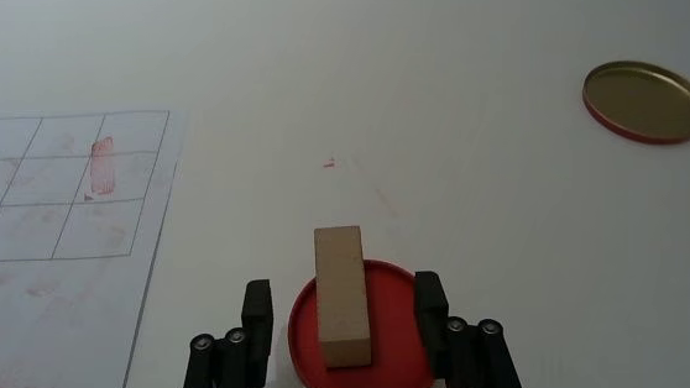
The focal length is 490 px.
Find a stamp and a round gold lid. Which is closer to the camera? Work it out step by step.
Stamp: pixel (343, 294), depth: about 17.6 cm
Round gold lid: pixel (647, 100), depth: about 28.8 cm
Depths: 17.6 < 28.8
Closer: stamp
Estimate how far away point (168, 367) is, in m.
0.210
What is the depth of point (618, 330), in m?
0.211
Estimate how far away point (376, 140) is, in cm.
28.4
